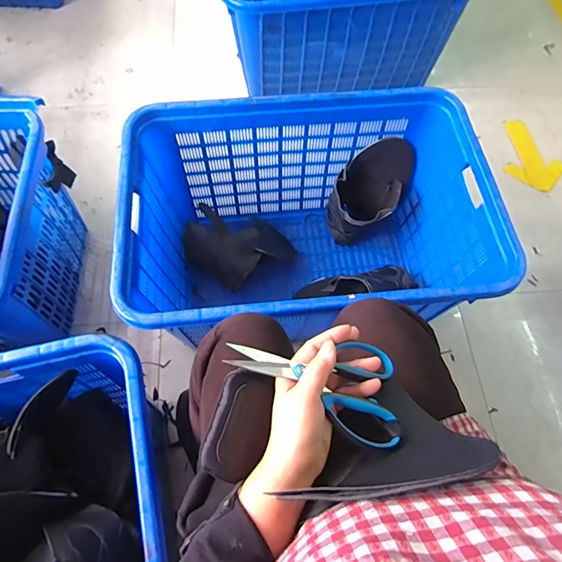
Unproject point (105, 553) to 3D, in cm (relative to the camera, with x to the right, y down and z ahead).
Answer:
(-24.4, 37.9, 56.2)

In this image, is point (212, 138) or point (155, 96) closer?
point (212, 138)

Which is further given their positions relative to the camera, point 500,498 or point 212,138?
point 212,138

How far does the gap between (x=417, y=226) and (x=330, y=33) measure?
60.4 cm

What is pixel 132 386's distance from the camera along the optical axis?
24.53 inches

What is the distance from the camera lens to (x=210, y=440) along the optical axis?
369 millimetres

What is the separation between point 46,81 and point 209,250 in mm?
1003

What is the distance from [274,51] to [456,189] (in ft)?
2.21

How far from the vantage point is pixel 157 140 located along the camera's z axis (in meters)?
0.92

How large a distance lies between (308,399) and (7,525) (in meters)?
0.51

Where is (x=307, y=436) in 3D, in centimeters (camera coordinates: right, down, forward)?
(2.4, 14.0, 36.5)

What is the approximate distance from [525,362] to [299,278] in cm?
62.4

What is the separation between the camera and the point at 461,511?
272mm

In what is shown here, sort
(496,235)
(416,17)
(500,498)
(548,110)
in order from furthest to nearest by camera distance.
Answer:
(548,110), (416,17), (496,235), (500,498)

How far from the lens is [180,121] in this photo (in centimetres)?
89.0

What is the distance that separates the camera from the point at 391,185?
1.05m

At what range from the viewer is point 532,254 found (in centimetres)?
116.5

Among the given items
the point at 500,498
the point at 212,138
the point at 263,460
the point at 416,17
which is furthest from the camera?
the point at 416,17

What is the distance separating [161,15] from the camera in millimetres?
1618

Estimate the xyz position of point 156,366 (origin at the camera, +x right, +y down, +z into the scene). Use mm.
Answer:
(-313, 216, 1019)

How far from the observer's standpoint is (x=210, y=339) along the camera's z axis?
567 millimetres

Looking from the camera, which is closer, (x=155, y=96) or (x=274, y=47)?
(x=274, y=47)

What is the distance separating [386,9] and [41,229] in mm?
1055
